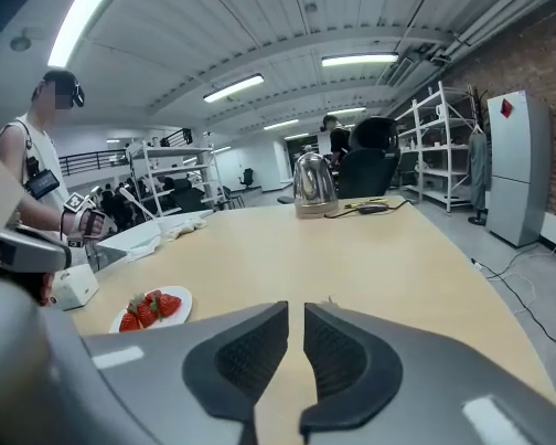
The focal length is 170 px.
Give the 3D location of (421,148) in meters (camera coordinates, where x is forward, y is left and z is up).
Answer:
(2.289, -2.647, 1.407)

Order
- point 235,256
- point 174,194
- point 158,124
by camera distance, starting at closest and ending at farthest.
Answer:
point 235,256 → point 174,194 → point 158,124

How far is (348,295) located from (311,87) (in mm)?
4599

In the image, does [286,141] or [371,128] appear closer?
[371,128]

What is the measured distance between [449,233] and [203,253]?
7.928ft

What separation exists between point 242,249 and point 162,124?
4.484 m

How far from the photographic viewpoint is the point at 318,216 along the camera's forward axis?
518 mm

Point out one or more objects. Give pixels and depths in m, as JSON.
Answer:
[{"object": "plate", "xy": [184, 299], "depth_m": 0.237}]

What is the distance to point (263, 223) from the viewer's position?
588 millimetres

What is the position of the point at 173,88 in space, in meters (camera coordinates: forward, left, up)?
(2.358, 1.981, 2.417)

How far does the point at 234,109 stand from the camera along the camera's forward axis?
3.976 m

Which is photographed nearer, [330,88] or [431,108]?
[431,108]

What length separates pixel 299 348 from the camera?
14.6 cm

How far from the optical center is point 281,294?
23.2 cm

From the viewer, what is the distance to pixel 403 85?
2597 mm

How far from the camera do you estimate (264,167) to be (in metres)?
4.985

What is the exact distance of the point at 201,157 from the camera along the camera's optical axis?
13.556 feet

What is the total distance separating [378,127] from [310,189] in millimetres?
477
